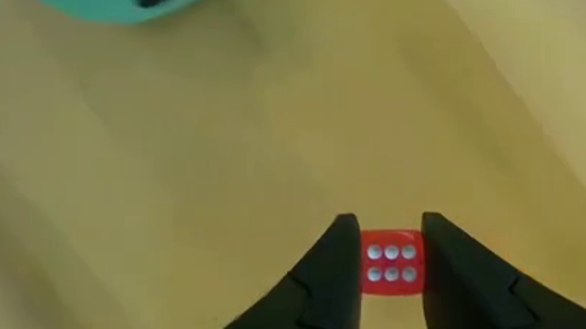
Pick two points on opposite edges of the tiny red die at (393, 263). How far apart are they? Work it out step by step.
Actual size ≈ 1.4 cm
Endpoints: (393, 229), (393, 294)
Size in the image = 294 − 229 = 65 px
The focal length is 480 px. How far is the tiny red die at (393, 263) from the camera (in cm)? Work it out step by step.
Distance = focal length × actual size / size in the image = 480 × 1.4 / 65 = 10.3 cm
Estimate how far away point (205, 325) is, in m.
0.157
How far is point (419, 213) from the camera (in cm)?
15.9
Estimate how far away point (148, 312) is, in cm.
15.6
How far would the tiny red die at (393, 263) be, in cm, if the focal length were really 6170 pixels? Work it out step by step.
Distance = focal length × actual size / size in the image = 6170 × 1.4 / 65 = 132.9 cm
